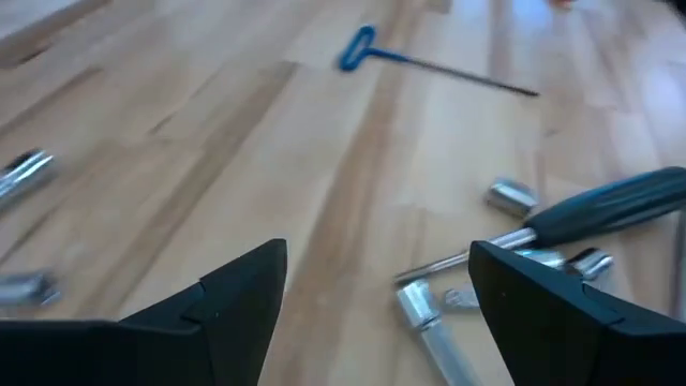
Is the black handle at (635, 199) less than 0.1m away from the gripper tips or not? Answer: No
